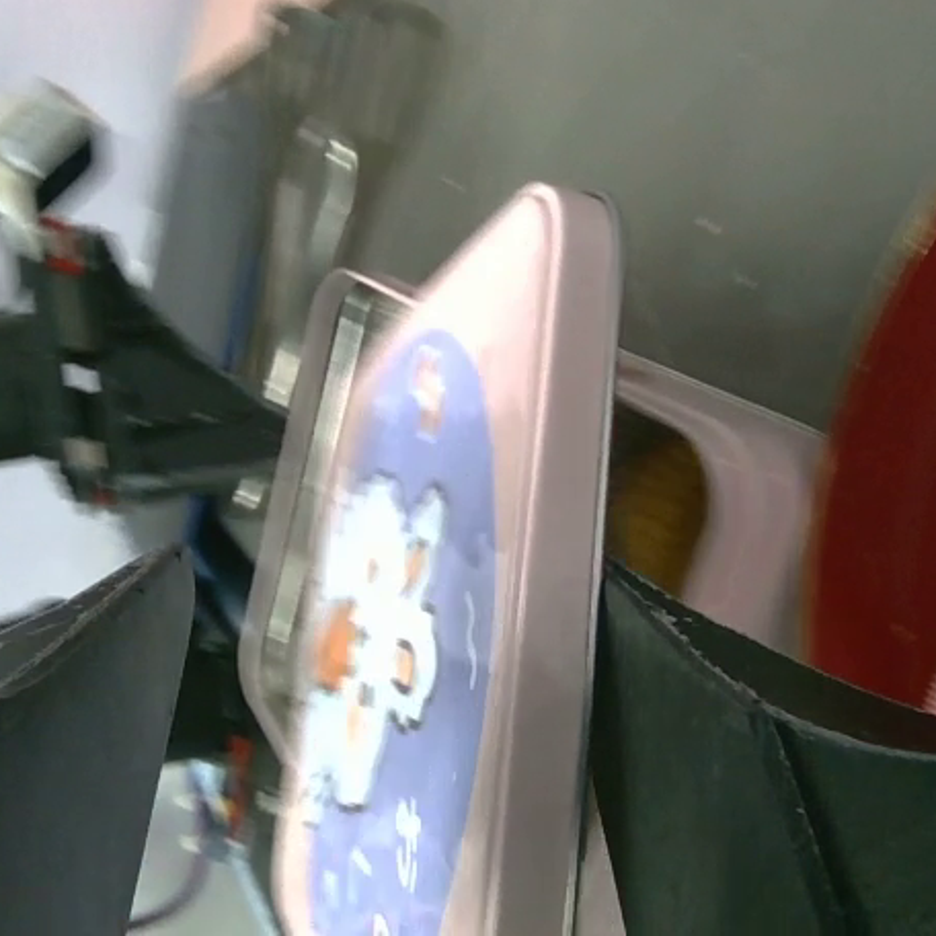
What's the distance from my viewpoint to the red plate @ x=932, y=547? 17.0 centimetres
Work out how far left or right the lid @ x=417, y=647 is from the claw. Right: 0.8 centimetres
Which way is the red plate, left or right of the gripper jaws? Right
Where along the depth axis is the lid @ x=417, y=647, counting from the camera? 15.2 centimetres
